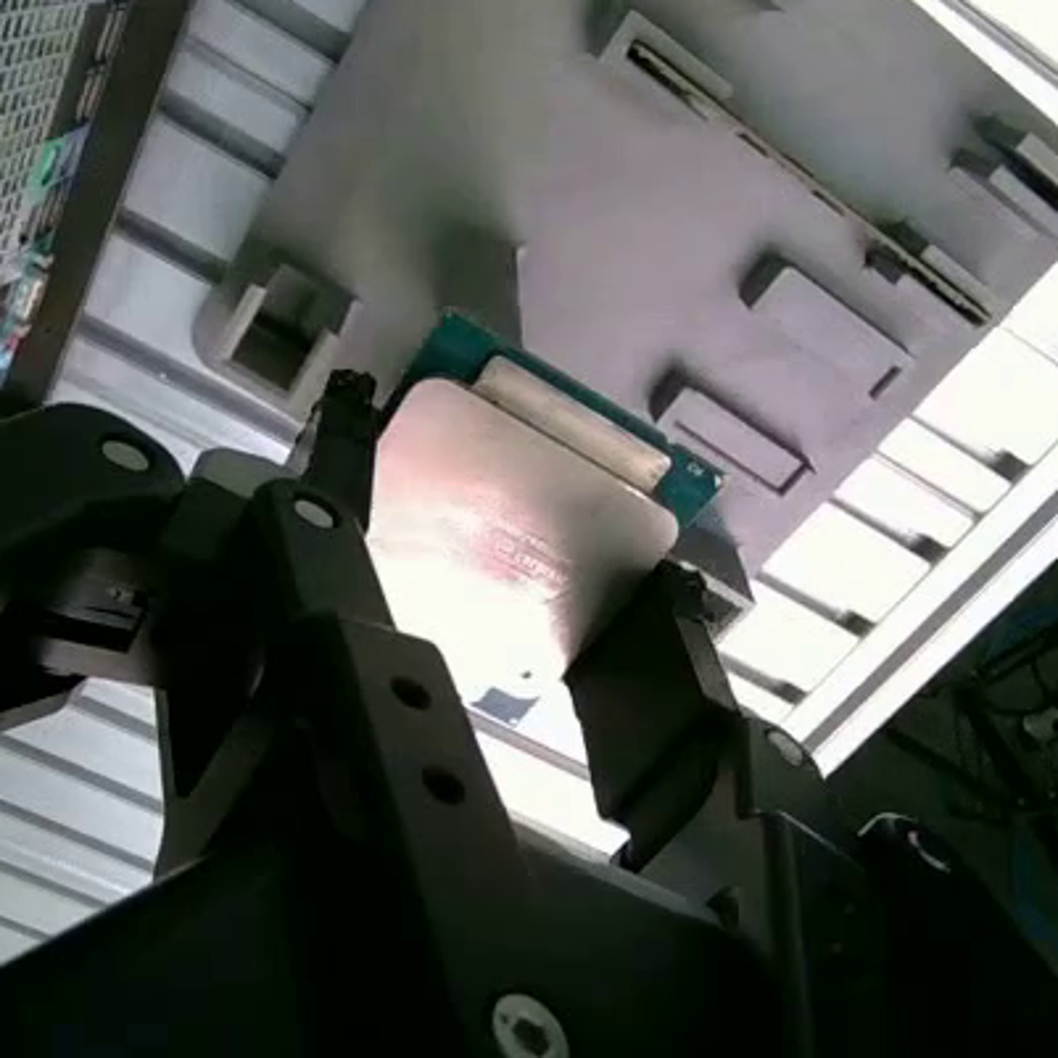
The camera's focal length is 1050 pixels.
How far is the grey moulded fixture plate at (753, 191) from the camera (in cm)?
33.9
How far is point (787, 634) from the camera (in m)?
0.415
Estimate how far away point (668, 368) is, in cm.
35.1
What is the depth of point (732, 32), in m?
0.296
